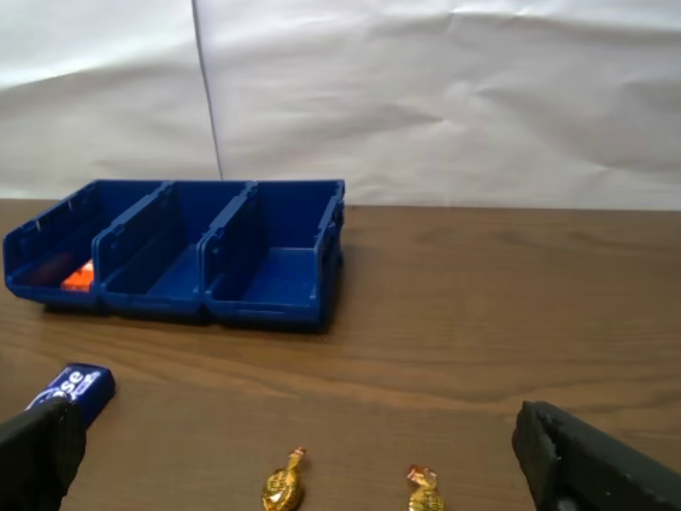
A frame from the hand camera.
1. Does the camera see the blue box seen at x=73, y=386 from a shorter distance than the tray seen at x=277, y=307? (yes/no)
yes
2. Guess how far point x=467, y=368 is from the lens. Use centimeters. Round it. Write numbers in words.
thirty-five centimetres
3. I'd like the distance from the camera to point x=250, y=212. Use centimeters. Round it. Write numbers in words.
forty-five centimetres
